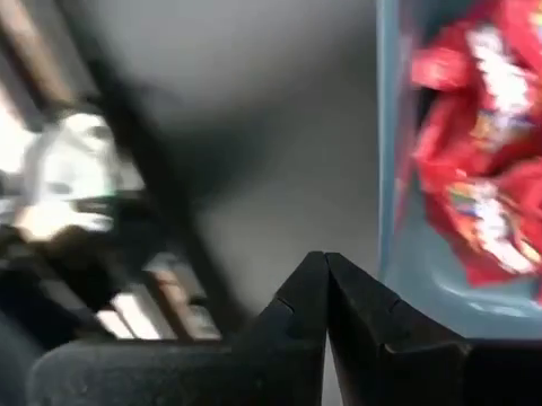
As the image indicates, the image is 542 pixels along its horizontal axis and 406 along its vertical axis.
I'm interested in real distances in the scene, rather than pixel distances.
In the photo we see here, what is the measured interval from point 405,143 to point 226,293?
19.6 centimetres

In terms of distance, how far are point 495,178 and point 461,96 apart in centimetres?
3.8

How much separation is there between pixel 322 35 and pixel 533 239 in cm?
13.2

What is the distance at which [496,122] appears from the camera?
0.437 ft

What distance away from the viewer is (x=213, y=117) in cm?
21.4

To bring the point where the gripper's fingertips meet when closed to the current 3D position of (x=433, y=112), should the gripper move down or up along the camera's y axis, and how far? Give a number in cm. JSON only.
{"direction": "up", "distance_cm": 5.7}

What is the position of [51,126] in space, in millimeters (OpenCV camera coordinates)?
(-150, -52, 257)

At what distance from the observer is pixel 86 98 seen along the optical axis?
240 mm

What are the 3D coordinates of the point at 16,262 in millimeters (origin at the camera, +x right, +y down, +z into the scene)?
(-133, 31, 196)

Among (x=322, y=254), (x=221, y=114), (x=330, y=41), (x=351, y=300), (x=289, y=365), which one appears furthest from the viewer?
(x=221, y=114)

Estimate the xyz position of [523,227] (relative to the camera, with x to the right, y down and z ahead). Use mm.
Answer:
(109, 10, 151)

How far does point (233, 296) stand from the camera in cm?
29.2

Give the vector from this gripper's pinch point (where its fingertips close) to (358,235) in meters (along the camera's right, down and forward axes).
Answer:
(0.038, -0.001, 0.111)

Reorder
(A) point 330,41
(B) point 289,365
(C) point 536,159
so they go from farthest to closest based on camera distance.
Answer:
(A) point 330,41 → (C) point 536,159 → (B) point 289,365

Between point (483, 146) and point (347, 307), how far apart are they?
0.336 feet

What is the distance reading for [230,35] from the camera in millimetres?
186

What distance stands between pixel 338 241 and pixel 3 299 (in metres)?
0.17

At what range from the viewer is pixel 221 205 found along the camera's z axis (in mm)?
248

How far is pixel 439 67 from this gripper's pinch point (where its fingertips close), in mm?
86

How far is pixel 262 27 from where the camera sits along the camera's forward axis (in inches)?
7.01

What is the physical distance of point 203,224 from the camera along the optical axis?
264mm

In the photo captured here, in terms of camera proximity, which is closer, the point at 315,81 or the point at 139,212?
the point at 315,81

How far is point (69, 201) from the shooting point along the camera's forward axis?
0.28 meters

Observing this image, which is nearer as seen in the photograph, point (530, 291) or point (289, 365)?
point (289, 365)

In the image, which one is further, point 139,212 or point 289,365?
point 139,212

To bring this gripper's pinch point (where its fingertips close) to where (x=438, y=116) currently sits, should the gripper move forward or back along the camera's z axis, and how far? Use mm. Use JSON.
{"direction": "forward", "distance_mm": 33}
